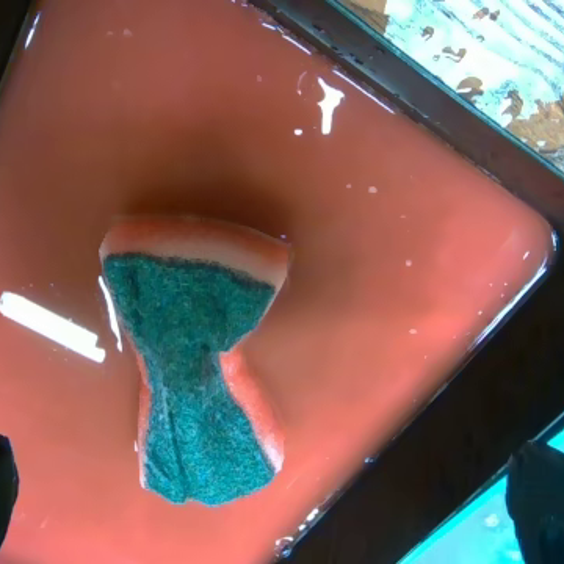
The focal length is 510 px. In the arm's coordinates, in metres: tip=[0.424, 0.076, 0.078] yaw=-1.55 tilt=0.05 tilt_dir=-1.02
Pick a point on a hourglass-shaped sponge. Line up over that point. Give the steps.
Hourglass-shaped sponge: at (191, 376)
Spot straight below the gripper: (252, 322)
Gap right in the picture ~ -0.018 m
Gap up in the picture ~ -0.019 m
Picture right, in the arm's axes = (cos(yaw), sin(yaw)) = (cos(-1.55), sin(-1.55)) = (0.021, -1.000)
Picture up, in the arm's axes = (-sin(yaw), cos(yaw)) = (1.000, 0.021)
Move = gap right * picture right + gap up * picture up = -0.018 * (0.021, -1.000) + (-0.019) * (1.000, 0.021) = (-0.019, 0.018) m
Target = tip + move = (0.424, 0.076) + (-0.019, 0.018) = (0.405, 0.094) m
Distance to move = sqrt((-0.019)**2 + 0.018**2) = 0.026 m
Lined up to begin with (within 0.02 m)? 0.026 >= 0.02, so no
